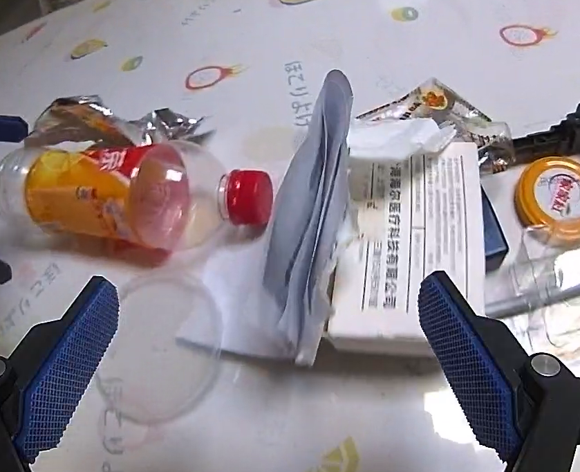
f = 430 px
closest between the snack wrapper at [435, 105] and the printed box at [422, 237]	the printed box
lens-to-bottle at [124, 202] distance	222 mm
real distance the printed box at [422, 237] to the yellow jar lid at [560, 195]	116 mm
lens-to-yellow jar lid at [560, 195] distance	213 mm
